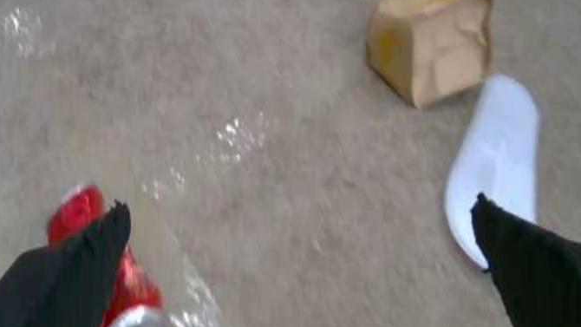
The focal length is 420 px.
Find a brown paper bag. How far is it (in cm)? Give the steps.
Position in the image: (432, 38)
Opposite edges: (365, 43), (490, 43)
Size in pixels = 490 − 365 = 125 px
Actual size ≈ 16.8 cm
Distance from the camera = focal length × actual size ÷ size in pixels = 420 × 16.8 ÷ 125 = 56.4 cm
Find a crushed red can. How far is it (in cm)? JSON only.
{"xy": [135, 288], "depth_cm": 32.7}
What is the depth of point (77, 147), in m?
0.43
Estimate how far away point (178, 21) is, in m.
0.54
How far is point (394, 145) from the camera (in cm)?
51.3
